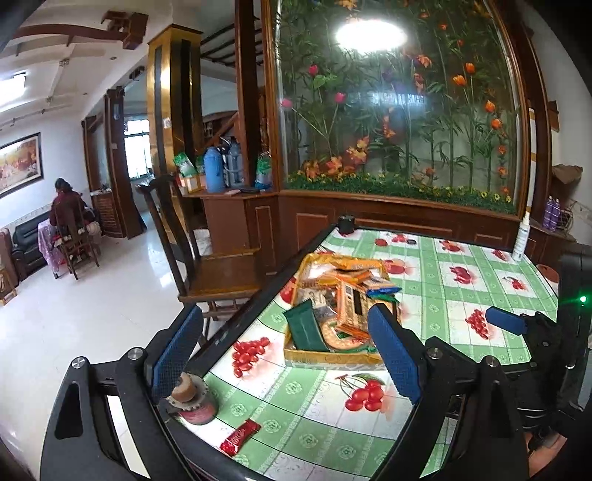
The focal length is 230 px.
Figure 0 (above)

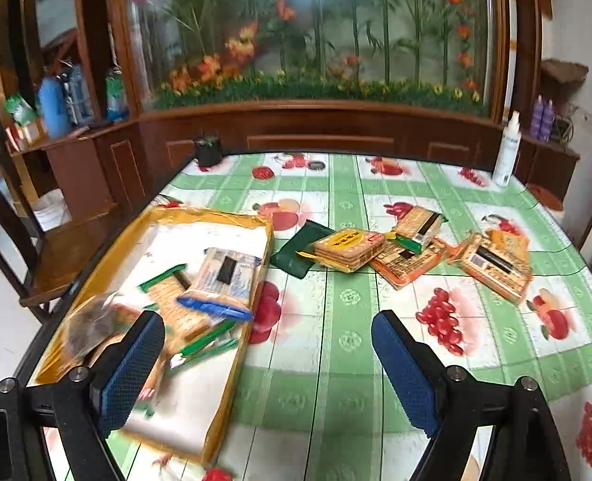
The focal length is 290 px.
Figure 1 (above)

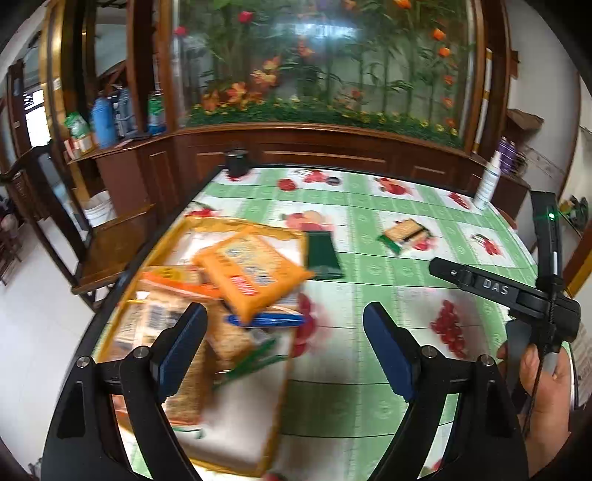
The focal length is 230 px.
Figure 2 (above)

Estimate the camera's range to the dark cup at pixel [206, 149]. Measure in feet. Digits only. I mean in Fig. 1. 1.8
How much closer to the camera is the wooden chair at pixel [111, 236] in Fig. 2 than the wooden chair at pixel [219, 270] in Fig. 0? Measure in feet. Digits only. 1.1
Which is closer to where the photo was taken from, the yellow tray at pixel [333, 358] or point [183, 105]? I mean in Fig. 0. yellow tray at pixel [333, 358]
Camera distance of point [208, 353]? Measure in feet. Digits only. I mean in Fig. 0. 1.1
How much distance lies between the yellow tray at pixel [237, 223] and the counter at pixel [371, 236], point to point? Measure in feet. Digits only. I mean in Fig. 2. 0.7
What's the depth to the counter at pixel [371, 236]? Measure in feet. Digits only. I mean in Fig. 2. 1.2
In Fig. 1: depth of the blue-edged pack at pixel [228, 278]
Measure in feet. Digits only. 0.9
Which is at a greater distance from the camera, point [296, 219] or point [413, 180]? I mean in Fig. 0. point [296, 219]
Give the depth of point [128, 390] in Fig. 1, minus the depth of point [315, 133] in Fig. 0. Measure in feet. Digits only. -4.3
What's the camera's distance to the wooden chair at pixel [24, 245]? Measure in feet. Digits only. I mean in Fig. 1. 2.1
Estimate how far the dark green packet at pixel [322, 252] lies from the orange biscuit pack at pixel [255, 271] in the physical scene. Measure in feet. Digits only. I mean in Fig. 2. 0.5
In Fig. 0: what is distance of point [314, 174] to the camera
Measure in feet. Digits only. 4.9
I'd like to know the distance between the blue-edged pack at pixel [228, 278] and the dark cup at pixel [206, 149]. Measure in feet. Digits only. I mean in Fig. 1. 1.3
